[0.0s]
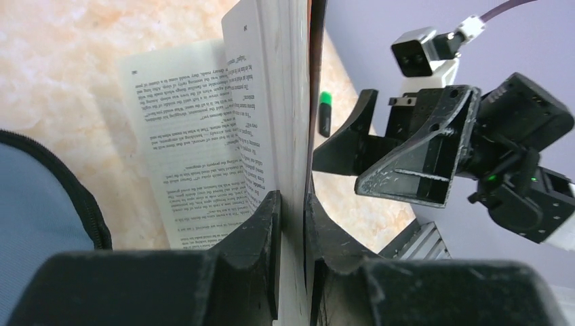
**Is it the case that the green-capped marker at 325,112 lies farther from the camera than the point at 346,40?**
No.

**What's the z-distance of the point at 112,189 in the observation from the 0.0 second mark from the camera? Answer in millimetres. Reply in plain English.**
Looking through the camera, the point at 112,189 in the observation from the 0.0 second mark is about 295 mm away.

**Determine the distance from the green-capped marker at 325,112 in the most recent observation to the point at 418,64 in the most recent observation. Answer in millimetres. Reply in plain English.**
Measured point to point, the green-capped marker at 325,112 in the most recent observation and the point at 418,64 in the most recent observation are 301 mm apart.

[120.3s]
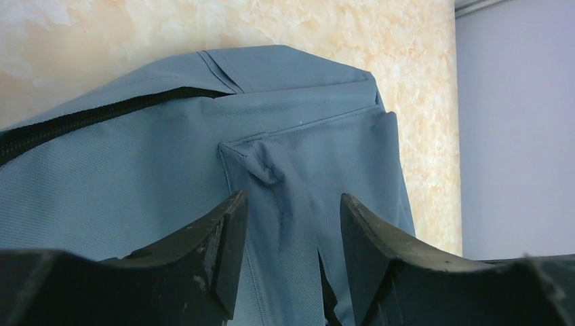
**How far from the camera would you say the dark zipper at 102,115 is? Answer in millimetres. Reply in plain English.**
The dark zipper at 102,115 lies at roughly 158 mm from the camera.

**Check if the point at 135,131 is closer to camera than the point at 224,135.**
Yes.

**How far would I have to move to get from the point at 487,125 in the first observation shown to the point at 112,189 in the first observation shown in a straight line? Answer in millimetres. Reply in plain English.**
Going straight from the point at 487,125 in the first observation shown to the point at 112,189 in the first observation shown covers 383 mm.

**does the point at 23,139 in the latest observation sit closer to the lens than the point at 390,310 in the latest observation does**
No.

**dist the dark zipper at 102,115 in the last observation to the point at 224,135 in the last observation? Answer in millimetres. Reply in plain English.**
In the real scene, the dark zipper at 102,115 in the last observation and the point at 224,135 in the last observation are separated by 70 mm, point to point.

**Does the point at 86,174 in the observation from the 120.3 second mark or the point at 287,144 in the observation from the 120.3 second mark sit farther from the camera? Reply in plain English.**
Seen from the camera, of the point at 86,174 in the observation from the 120.3 second mark and the point at 287,144 in the observation from the 120.3 second mark the further one is the point at 287,144 in the observation from the 120.3 second mark.

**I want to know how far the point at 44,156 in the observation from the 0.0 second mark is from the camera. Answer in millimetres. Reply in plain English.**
From the lens, the point at 44,156 in the observation from the 0.0 second mark is about 189 mm away.

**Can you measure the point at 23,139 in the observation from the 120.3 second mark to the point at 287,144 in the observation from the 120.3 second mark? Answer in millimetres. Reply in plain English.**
The estimated distance from the point at 287,144 in the observation from the 120.3 second mark to the point at 23,139 in the observation from the 120.3 second mark is 150 mm.

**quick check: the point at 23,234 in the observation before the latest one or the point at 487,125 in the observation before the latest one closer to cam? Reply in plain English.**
Looking at the point at 23,234 in the observation before the latest one and the point at 487,125 in the observation before the latest one, what sits nearer the lens is the point at 23,234 in the observation before the latest one.

